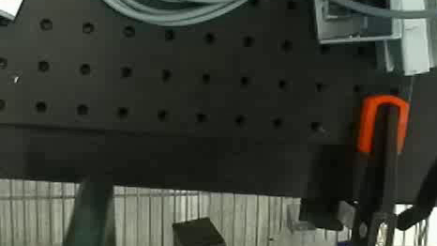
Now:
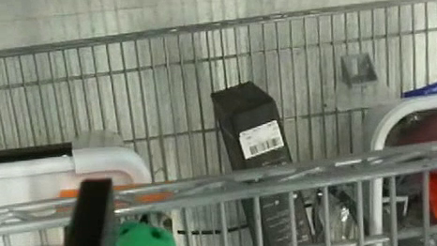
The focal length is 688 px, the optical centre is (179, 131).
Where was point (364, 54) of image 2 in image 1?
hidden
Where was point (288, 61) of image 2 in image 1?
[242, 202]
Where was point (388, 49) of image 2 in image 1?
hidden
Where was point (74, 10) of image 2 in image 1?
hidden
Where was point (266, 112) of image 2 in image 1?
out of view
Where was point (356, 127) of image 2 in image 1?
out of view
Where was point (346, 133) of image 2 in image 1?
out of view
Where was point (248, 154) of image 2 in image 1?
out of view
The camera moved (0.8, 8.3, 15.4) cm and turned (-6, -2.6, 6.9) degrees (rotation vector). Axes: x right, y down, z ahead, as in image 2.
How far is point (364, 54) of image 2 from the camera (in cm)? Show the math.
Match in image 1: hidden, so can't triangulate
Depth by eye ≈ 96.7 cm
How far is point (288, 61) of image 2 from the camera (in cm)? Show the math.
Match in image 1: (242, 202)
Lens distortion: small
Without the rotation = (242, 202) rotated by (6, 2.6, -6.9) degrees = (277, 120)
Disparity in y = 120 − 61 = 59 px
Pixels from centre = 120 − 131 = -11 px
Depth = (focal length × move down − pixels from centre × move ahead) / disparity = (688 × 8.3 − (-11) × 15.4) / 59 = (5710.4 − (-169.4)) / 59 = 5879.8 / 59 = 99.7 cm
